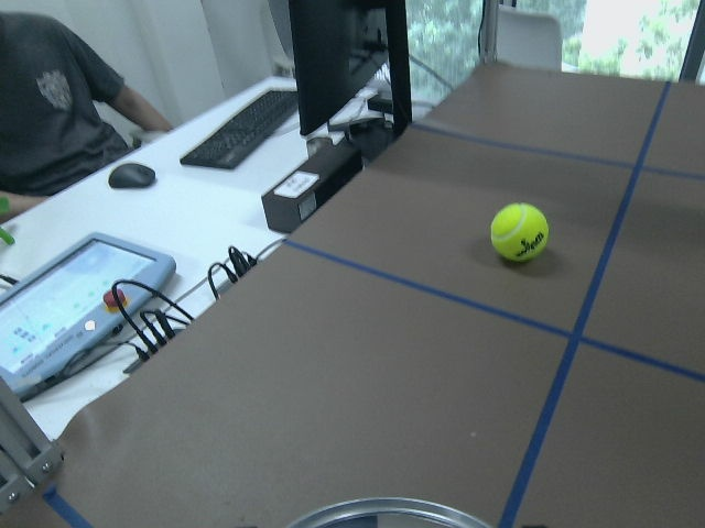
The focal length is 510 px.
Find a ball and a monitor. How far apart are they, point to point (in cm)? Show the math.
Ball: pixel (520, 226), depth: about 61.0 cm
Monitor: pixel (344, 39), depth: about 95.3 cm
Gap across the image: about 43.4 cm
Depth gap = 95.3 - 61.0 = 34.3 cm
Total distance = sqrt(gap across the image^2 + depth gap^2) = sqrt(43.4^2 + 34.3^2) = 55.3 cm
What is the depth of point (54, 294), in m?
0.80
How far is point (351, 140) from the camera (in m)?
1.10
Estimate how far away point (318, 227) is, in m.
0.75
